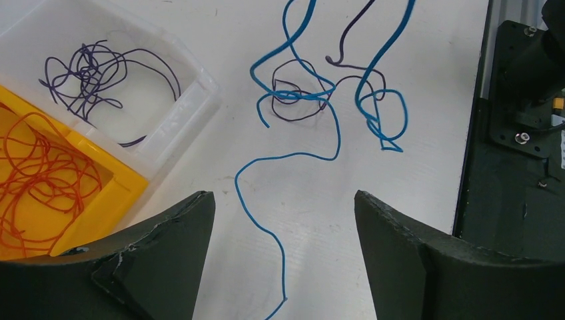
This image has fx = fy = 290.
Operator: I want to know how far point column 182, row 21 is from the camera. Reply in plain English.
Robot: Depth: 14.6 inches.
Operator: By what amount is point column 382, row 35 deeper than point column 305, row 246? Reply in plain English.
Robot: 3.7 inches more distance.
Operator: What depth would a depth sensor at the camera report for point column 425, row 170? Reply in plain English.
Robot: Somewhere near 12.6 inches.
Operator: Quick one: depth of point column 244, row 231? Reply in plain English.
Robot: Close to 11.3 inches.
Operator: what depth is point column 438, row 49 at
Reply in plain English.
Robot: About 14.9 inches from the camera.
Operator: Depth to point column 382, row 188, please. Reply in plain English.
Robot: Looks like 12.2 inches.
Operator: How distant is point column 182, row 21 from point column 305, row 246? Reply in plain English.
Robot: I get 12.7 inches.
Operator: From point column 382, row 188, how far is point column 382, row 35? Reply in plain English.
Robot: Roughly 8.4 inches.
